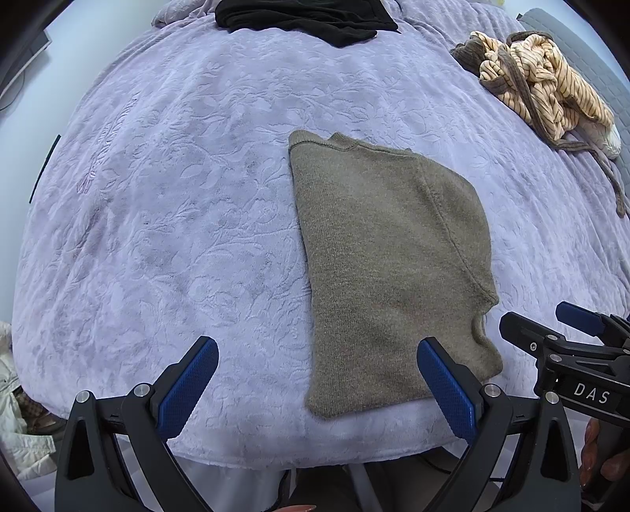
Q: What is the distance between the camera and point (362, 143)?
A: Depth: 25.4 centimetres.
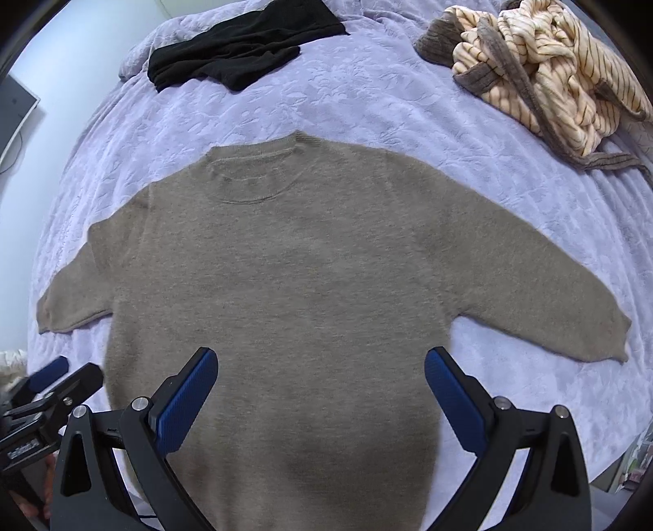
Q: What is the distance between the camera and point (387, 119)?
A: Depth: 27.0 centimetres.
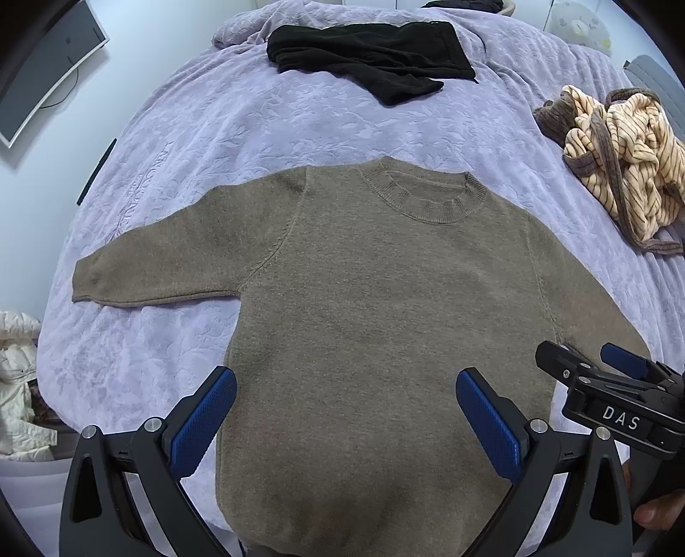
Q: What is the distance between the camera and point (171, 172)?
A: Depth: 34.2 centimetres.
